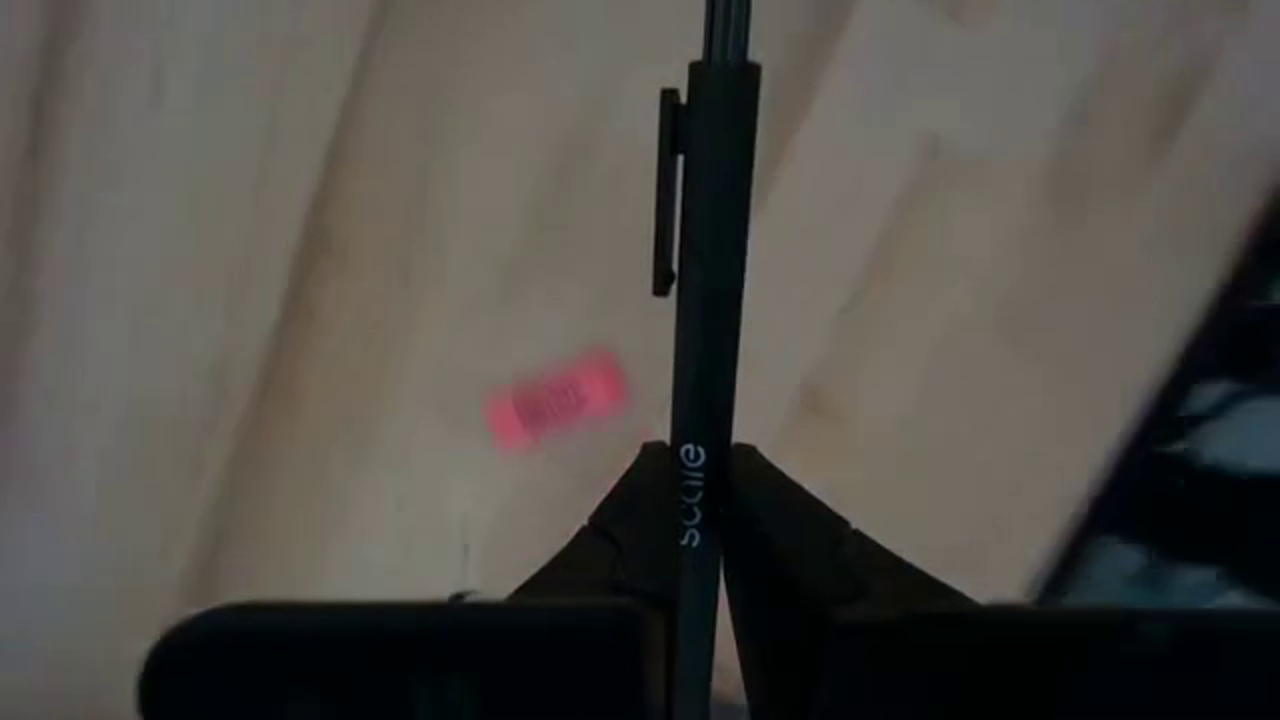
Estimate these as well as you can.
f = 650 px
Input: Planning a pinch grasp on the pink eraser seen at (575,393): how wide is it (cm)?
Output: about 2.1 centimetres
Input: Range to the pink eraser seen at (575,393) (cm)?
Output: about 23.9 centimetres
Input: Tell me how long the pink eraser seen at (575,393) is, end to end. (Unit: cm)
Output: about 5.2 centimetres
